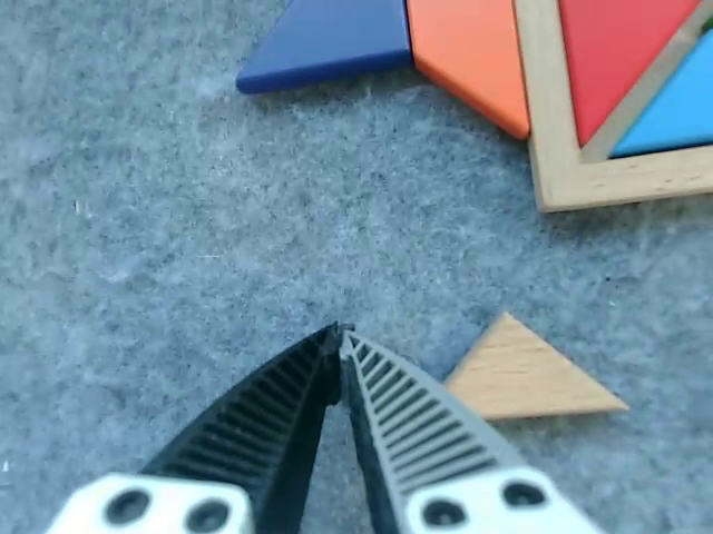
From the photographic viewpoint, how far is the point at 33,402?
13.9 centimetres

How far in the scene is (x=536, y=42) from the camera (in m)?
0.117

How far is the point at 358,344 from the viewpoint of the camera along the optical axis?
118 millimetres

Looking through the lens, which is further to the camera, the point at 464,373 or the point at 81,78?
the point at 81,78

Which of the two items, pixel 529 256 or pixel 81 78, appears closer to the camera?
pixel 529 256

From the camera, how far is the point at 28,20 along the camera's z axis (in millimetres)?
147

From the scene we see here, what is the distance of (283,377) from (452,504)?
4.5 cm

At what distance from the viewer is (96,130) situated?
14.1cm

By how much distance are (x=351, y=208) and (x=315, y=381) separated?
0.045 meters

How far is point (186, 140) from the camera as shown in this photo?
13.7 centimetres

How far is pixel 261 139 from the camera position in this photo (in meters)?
0.134

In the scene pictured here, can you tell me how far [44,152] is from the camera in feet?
0.470

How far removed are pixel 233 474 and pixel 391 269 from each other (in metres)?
0.063

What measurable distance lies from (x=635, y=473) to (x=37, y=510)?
0.154 meters

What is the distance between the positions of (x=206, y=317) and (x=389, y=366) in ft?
0.176

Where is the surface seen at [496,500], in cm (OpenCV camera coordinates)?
(2.0, 3.4, 7.3)

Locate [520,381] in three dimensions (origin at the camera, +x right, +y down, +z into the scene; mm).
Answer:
(37, 26, 114)

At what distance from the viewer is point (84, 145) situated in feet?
0.464

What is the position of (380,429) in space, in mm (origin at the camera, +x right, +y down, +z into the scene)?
(4, 29, 90)

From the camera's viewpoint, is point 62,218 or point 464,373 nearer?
point 464,373

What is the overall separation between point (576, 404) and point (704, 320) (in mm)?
36
